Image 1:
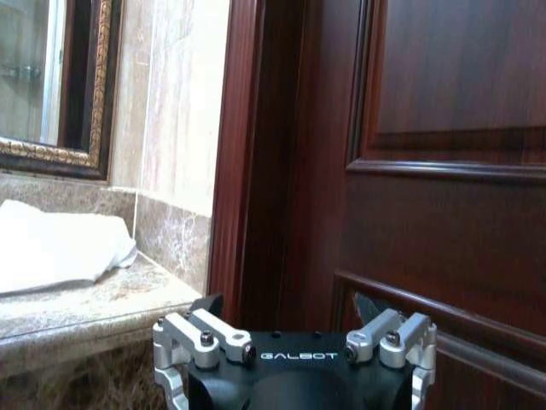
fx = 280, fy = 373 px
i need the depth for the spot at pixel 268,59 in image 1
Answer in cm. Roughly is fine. 46 cm
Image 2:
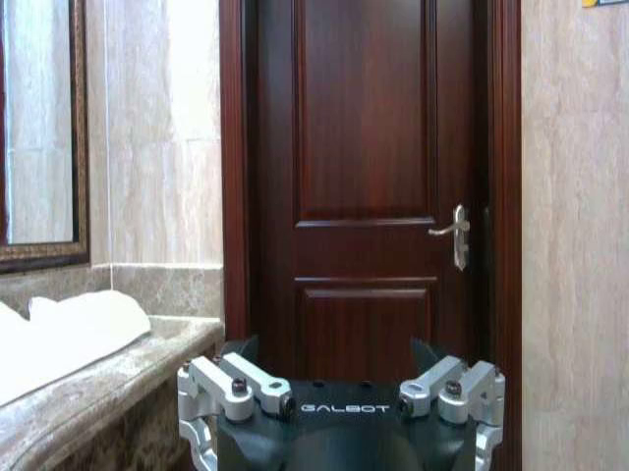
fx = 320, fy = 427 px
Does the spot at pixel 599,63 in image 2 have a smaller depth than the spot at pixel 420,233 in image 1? No
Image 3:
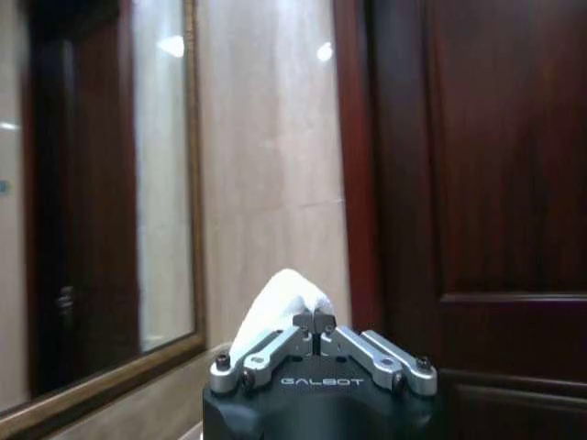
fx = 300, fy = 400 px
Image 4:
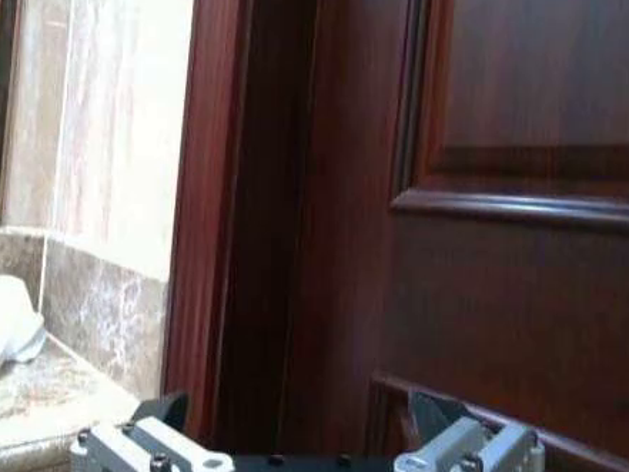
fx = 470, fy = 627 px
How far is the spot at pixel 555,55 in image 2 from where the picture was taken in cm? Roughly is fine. 84 cm
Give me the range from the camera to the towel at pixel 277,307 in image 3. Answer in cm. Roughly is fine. 22 cm
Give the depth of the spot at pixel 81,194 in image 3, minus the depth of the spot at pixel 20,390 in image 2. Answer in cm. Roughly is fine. 90 cm
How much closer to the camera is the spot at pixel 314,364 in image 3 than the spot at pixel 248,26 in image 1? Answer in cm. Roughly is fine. 32 cm
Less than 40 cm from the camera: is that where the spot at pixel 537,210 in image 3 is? No
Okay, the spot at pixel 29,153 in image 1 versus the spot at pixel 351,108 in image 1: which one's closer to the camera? The spot at pixel 351,108 in image 1
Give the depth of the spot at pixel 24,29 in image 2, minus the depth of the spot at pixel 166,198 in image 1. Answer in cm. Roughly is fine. 40 cm
